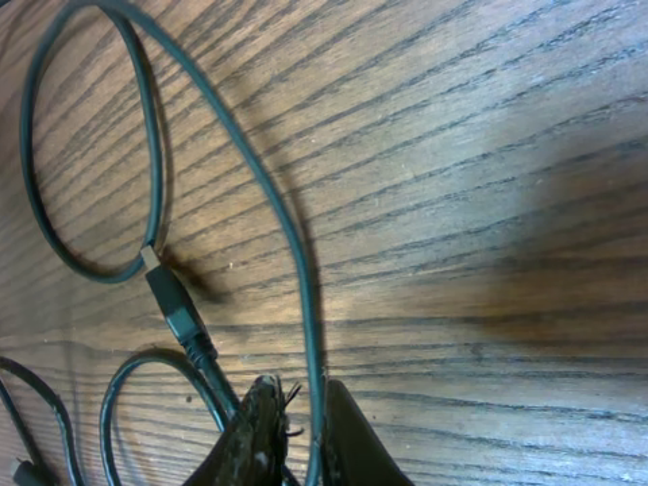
Pixel (46, 424) lies at roughly 22.7 centimetres from the camera.
Of pixel (362, 99) and pixel (242, 320), the lower depth value goes to pixel (362, 99).
Pixel (61, 262) and pixel (242, 320) are 10.6 centimetres apart.
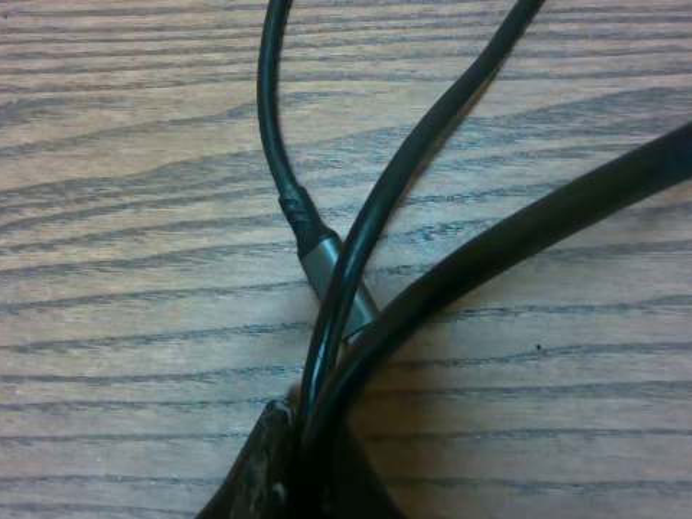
The grey-sleeved plug at (320, 265) lies at roughly 10.7 centimetres from the camera.
The grey-sleeved plug at (320, 265) and pixel (84, 110) are 7.8 centimetres apart.
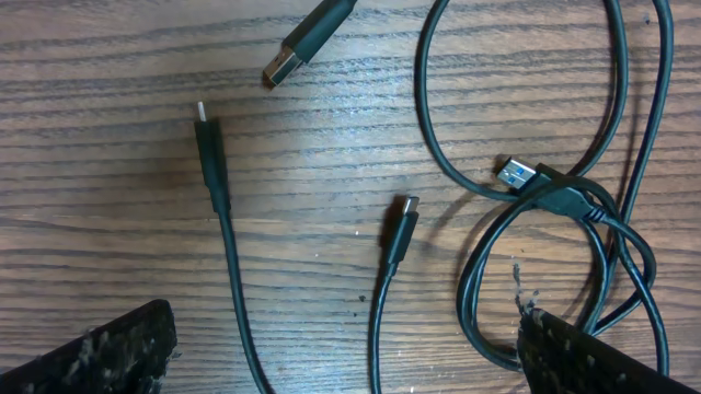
Pixel (548, 65) lies at roughly 15.6 centimetres from the camera.
The silver USB plug at (292, 60) and pixel (225, 166) are 4.7 centimetres apart.
